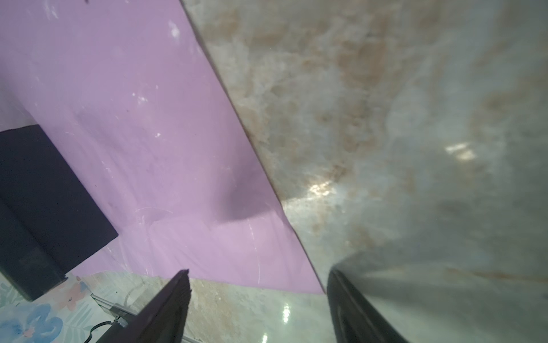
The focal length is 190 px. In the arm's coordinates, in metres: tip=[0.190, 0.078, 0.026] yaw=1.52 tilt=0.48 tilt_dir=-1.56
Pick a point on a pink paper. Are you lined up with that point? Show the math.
Pink paper: pixel (105, 68)
Going straight down, the gripper lands at: (271, 253)
Error right in the image: about -0.096 m
Error up in the image: about 0.085 m
Image right, in the arm's axes = (cos(yaw), sin(yaw)) = (cos(1.52), sin(1.52)) = (0.051, 0.999)
Image up, in the arm's axes = (-sin(yaw), cos(yaw)) = (-0.999, 0.051)
Move = error right * image right + error up * image up = -0.096 * (0.051, 0.999) + 0.085 * (-0.999, 0.051) = (-0.090, -0.092) m
Goal = tip + move = (0.190, 0.078) + (-0.090, -0.092) = (0.100, -0.014) m
Distance to move = sqrt((-0.090)^2 + (-0.092)^2) = 0.129 m
Lined up (within 0.02 m)? 0.129 >= 0.02, so no
